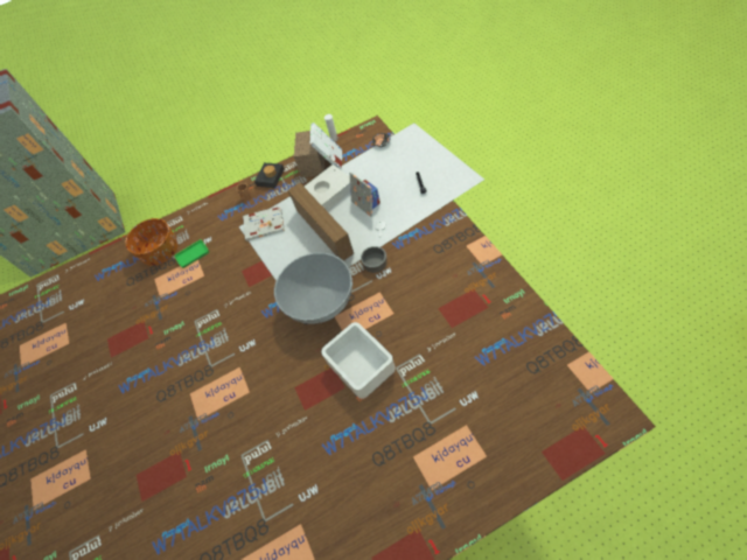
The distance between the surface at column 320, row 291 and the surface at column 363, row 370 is 23.2 centimeters.
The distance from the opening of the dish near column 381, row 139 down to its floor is 1.0 centimeters.
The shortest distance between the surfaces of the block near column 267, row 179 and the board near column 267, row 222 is 8.2 centimeters.
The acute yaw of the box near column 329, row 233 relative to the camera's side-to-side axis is 54 deg.
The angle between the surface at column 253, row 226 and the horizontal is 1 deg.
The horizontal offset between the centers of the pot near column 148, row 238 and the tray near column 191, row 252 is 10.7 centimeters.
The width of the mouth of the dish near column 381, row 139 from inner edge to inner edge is 4.6 centimeters.
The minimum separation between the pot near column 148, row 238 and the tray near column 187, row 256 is 1.2 centimeters.
